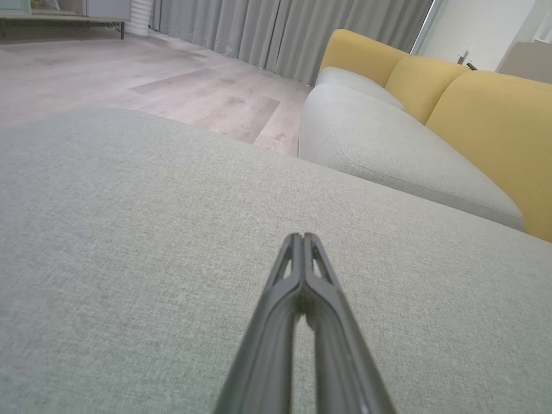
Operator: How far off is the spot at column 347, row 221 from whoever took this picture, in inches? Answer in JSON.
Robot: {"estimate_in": 11.4}
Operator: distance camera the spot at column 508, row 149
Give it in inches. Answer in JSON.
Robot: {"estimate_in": 33.5}
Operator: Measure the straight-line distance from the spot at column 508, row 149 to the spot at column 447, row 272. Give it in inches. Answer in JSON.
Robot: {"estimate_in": 34.6}
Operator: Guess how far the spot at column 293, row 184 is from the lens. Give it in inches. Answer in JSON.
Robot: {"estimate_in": 13.1}
